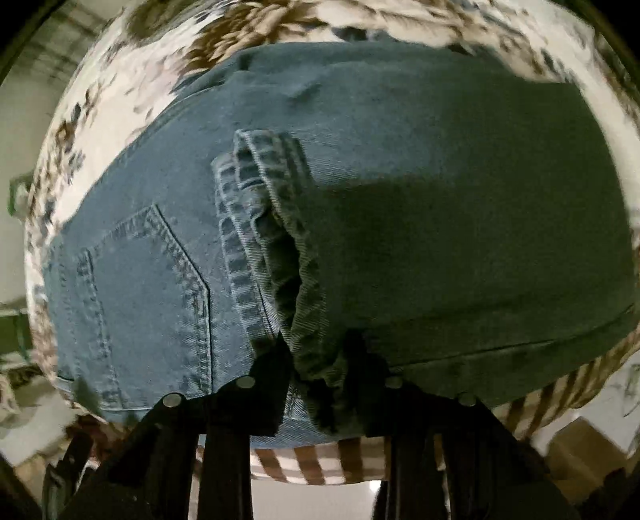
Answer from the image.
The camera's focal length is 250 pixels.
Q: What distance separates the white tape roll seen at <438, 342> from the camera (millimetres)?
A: Not in frame
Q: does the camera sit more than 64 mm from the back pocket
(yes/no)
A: Yes
